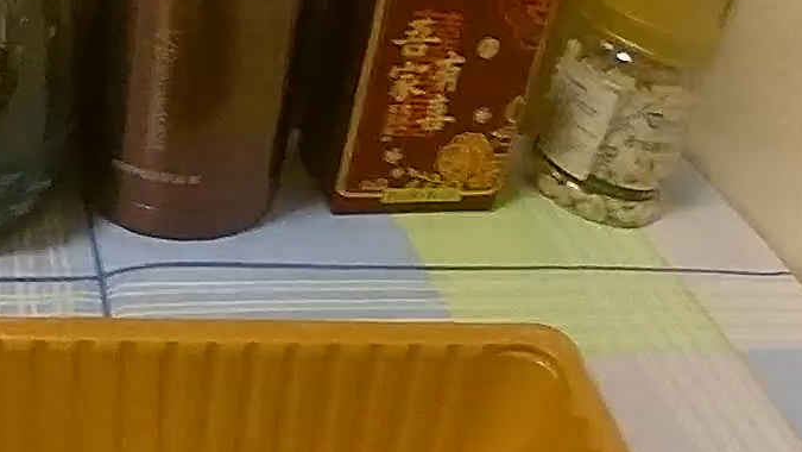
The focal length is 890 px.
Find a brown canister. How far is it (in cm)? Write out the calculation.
Pixel: (203, 41)
Edges: (92, 25), (302, 41)
Apparent size = sqrt((302 - 92)**2 + (41 - 25)**2) = 211 px
Physical size ~ 10.2 cm
Distance from the camera = focal length * physical size / apparent size = 890 * 10.2 / 211 = 43.0 cm
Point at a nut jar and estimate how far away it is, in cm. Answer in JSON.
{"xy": [612, 125], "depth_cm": 49.9}
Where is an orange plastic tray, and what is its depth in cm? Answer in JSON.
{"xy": [221, 421], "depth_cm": 32.8}
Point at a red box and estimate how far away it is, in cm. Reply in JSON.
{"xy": [436, 74], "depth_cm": 44.3}
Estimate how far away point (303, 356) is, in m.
0.320
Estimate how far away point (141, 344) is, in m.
0.307
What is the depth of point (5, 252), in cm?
42.9
